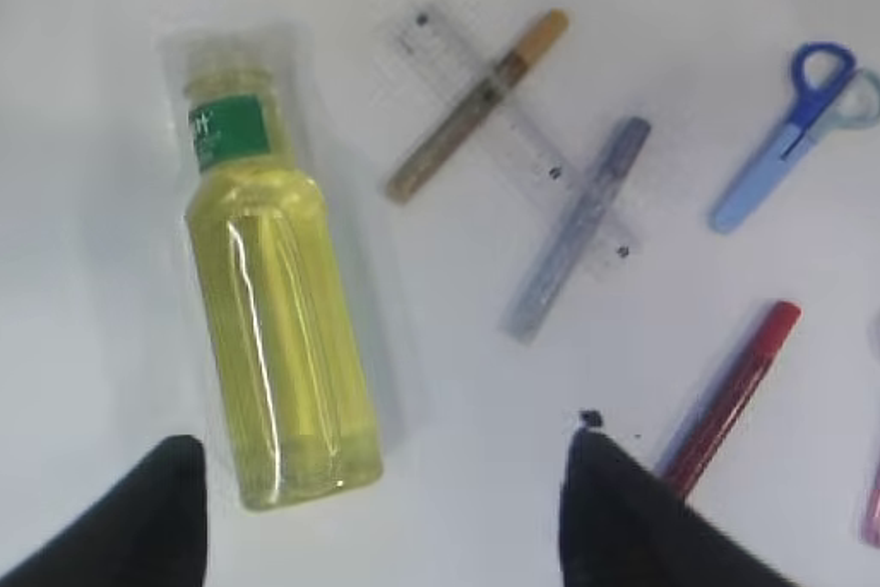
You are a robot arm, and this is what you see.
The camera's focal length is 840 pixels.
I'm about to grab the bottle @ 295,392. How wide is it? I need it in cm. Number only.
6
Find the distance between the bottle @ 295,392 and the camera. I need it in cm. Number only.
34
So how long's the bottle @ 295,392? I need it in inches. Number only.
8
